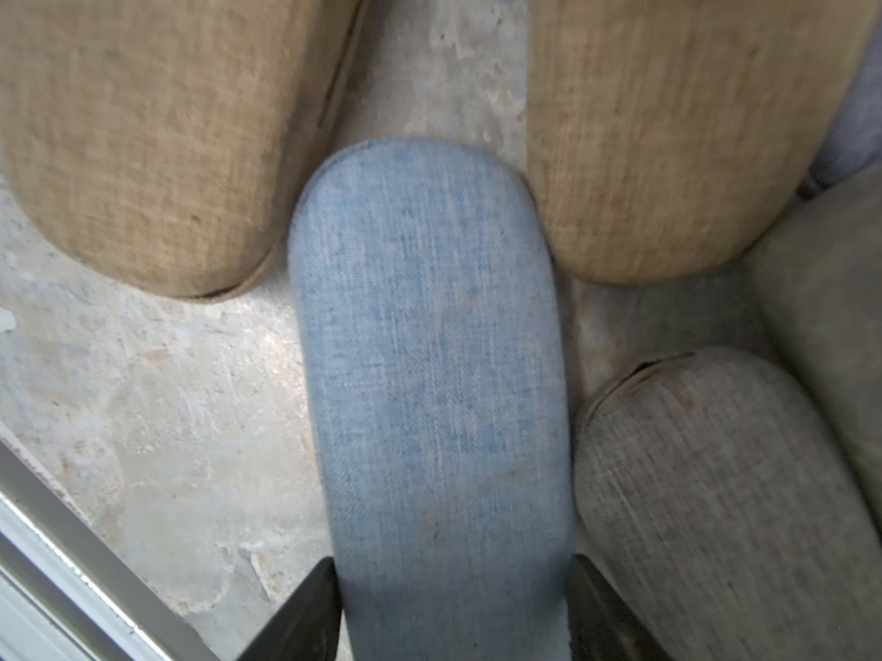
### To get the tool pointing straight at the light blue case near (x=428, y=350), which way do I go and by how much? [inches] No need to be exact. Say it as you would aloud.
zero inches left, two inches up

